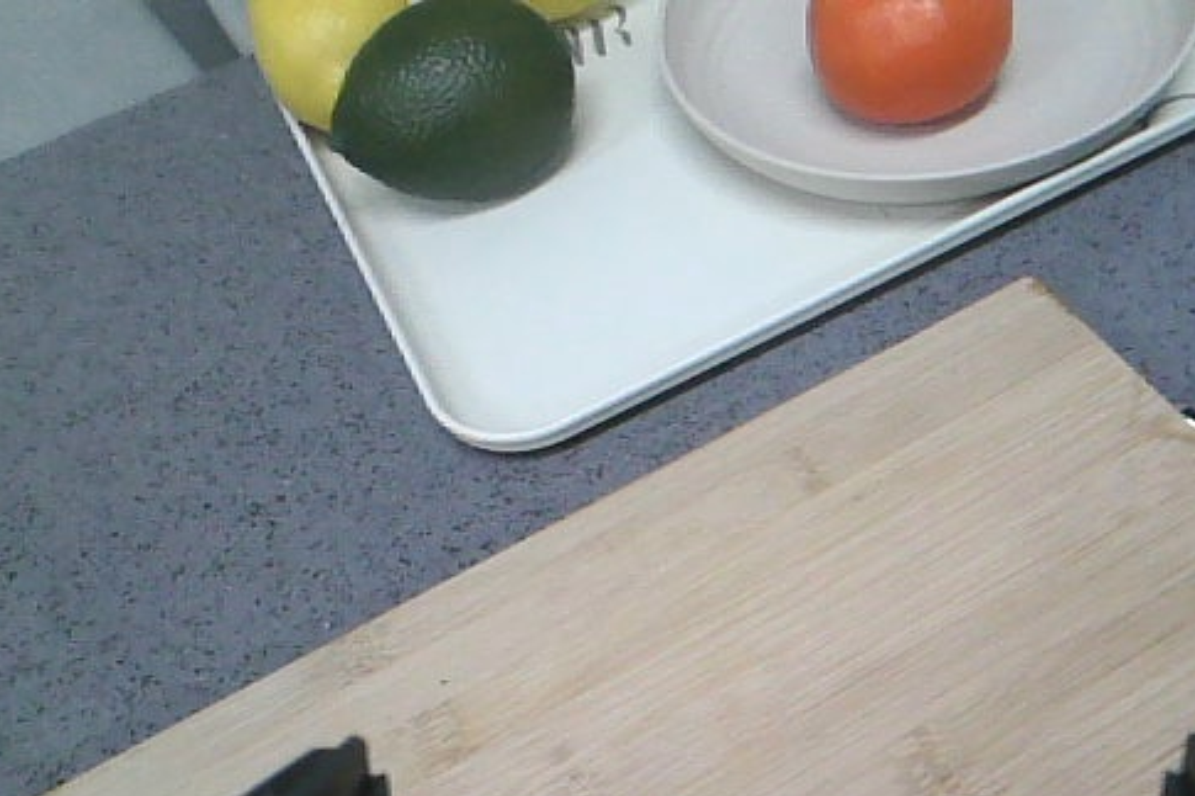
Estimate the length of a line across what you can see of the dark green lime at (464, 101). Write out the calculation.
Real size: about 7.9 cm
Edge pixels: (338, 101), (572, 101)
Apparent size = 572 - 338 = 234 px
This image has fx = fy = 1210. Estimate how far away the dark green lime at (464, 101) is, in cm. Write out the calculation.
Depth = focal length * real size / apparent size = 1210 * 7.9 / 234 = 40.9 cm
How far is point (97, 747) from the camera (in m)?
0.346
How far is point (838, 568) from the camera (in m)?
0.330
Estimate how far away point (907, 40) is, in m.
0.401
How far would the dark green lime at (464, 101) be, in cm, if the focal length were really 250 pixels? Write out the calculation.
Depth = focal length * real size / apparent size = 250 * 7.9 / 234 = 8.4 cm
